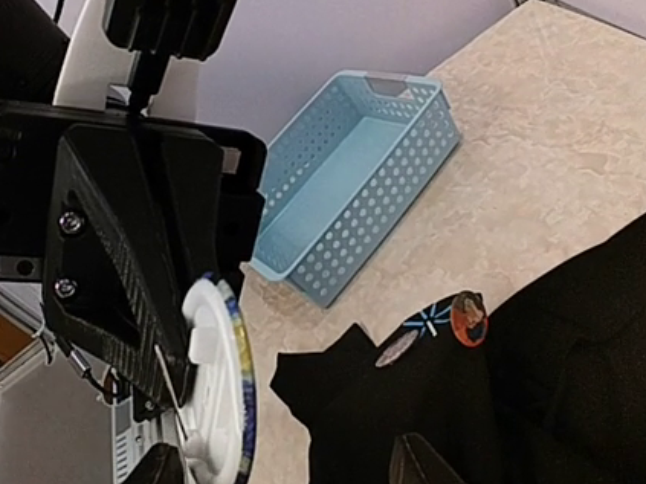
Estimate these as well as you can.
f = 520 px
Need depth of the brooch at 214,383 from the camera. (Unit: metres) ~0.088 metres
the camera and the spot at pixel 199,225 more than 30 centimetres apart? nope
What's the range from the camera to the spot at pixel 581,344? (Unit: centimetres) ~36.1 centimetres
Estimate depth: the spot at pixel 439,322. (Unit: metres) ~0.410 metres
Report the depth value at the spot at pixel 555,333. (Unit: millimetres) ~386 millimetres
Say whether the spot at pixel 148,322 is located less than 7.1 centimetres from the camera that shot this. nope
